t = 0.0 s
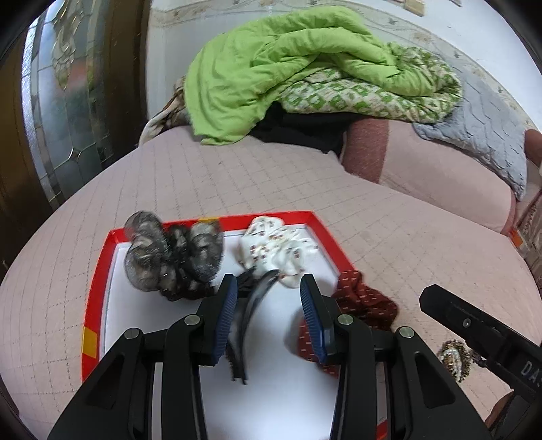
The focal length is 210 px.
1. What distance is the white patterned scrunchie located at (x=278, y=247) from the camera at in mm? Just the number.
202
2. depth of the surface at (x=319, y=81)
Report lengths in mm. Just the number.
447
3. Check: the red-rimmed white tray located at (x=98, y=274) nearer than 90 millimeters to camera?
no
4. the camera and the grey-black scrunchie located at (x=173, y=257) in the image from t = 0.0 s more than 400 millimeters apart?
no
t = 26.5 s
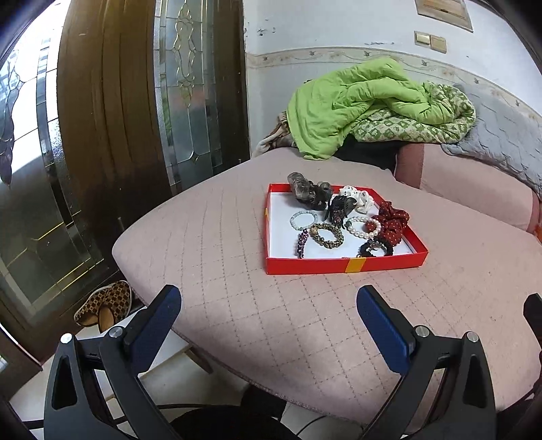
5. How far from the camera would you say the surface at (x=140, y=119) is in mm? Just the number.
621
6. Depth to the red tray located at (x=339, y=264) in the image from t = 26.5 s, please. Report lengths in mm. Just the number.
265
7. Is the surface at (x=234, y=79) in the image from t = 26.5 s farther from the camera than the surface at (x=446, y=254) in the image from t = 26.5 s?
yes
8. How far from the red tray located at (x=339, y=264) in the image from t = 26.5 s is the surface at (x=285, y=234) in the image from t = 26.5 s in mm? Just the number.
114
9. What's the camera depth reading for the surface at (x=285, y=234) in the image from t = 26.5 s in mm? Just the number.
349
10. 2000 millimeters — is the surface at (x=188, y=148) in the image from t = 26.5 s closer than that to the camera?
yes
